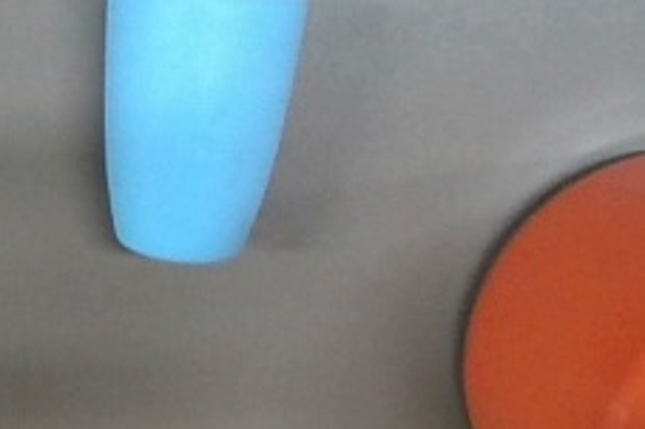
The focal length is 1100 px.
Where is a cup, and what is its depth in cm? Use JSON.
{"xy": [203, 49], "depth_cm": 39.1}
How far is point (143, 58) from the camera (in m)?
0.40
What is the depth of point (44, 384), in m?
0.50
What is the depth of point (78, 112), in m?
0.47
